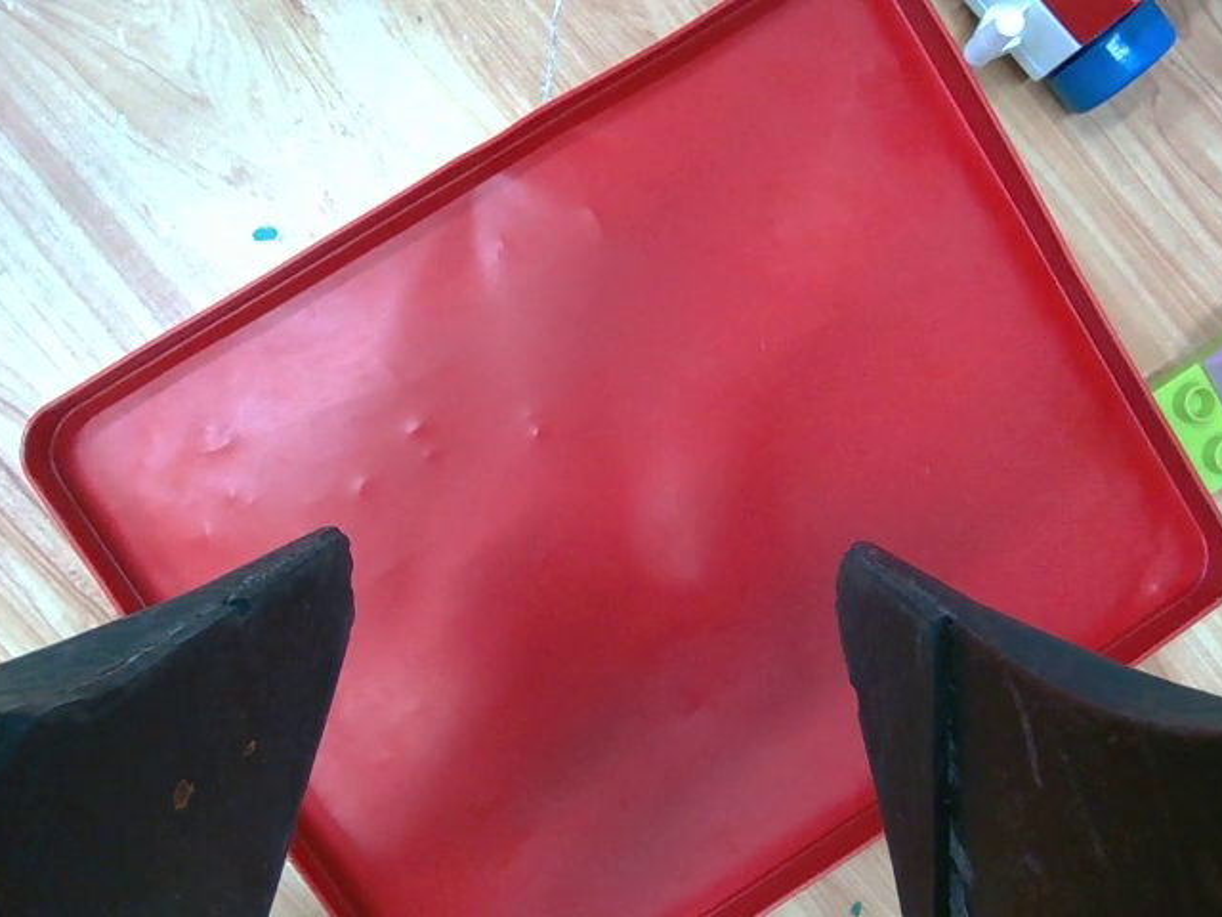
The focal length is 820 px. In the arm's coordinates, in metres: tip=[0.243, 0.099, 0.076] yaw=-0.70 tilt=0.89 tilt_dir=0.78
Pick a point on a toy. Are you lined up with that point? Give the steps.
Toy: pixel (1087, 42)
Where the gripper would land if lowered vertically: (579, 526)
Error right in the picture: about 0.120 m
Error up in the picture: about 0.114 m
Picture right, in the arm's axes = (cos(yaw), sin(yaw)) = (cos(-0.70), sin(-0.70)) = (0.765, -0.644)
Picture up, in the arm's axes = (-sin(yaw), cos(yaw)) = (0.644, 0.765)
Move = error right * picture right + error up * picture up = 0.120 * (0.765, -0.644) + 0.114 * (0.644, 0.765) = (0.165, 0.010) m
Goal = tip + move = (0.243, 0.099) + (0.165, 0.010) = (0.408, 0.109) m
Distance to move = sqrt(0.165^2 + 0.010^2) = 0.165 m
Lined up (within 0.02 m)? 0.165 >= 0.02, so no
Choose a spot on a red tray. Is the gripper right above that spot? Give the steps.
Red tray: pixel (703, 344)
Where the gripper would land if lowered vertically: (579, 526)
Error right in the picture: about 0.032 m
Error up in the picture: about 0.045 m
Picture right, in the arm's axes = (cos(yaw), sin(yaw)) = (cos(-0.70), sin(-0.70)) = (0.765, -0.644)
Picture up, in the arm's axes = (-sin(yaw), cos(yaw)) = (0.644, 0.765)
Move = error right * picture right + error up * picture up = 0.032 * (0.765, -0.644) + 0.045 * (0.644, 0.765) = (0.053, 0.014) m
Goal = tip + move = (0.243, 0.099) + (0.053, 0.014) = (0.296, 0.113) m
Distance to move = sqrt(0.053^2 + 0.014^2) = 0.055 m
Lined up (within 0.02 m)? 0.055 >= 0.02, so no
